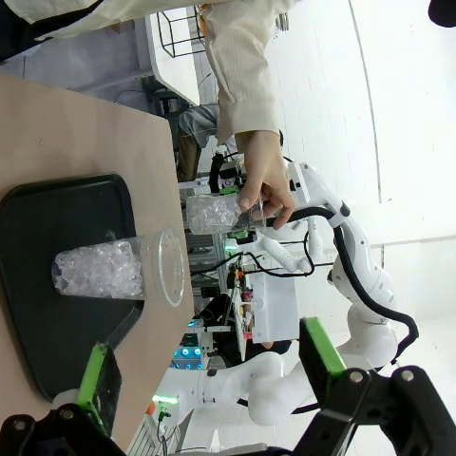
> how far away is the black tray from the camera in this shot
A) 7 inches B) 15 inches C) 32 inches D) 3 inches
B) 15 inches
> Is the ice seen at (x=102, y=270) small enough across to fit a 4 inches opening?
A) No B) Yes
B) Yes
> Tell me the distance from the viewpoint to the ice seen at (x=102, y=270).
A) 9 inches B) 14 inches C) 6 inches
B) 14 inches
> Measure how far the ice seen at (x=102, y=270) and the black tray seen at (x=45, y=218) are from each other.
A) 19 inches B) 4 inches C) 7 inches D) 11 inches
B) 4 inches
